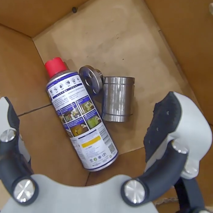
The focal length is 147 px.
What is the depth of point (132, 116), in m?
0.266
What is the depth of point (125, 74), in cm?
26.3
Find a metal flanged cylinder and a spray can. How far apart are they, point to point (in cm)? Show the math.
Metal flanged cylinder: at (116, 101), depth: about 22.5 cm
Spray can: at (79, 115), depth: about 22.5 cm
Offset across the image: about 6.1 cm
Depth offset = 22.5 - 22.5 = 0.0 cm
Total distance = sqrt(offset across the image^2 + depth offset^2) = sqrt(6.1^2 + 0.0^2) = 6.1 cm
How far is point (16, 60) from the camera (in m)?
0.220
